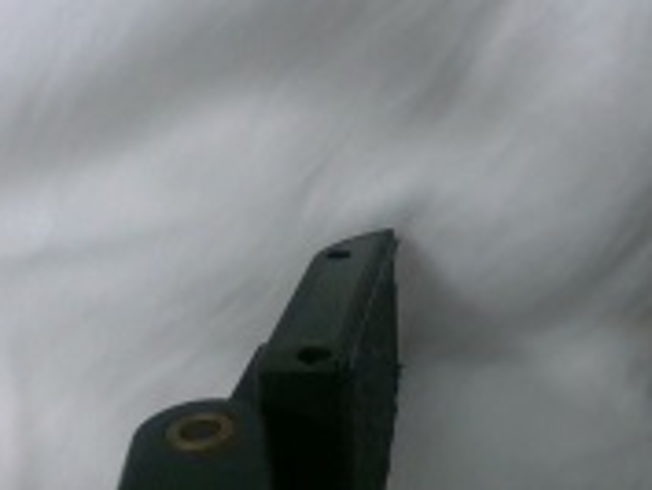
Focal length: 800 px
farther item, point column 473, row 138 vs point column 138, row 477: point column 473, row 138
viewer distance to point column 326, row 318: 7.9 cm
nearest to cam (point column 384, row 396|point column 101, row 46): point column 384, row 396
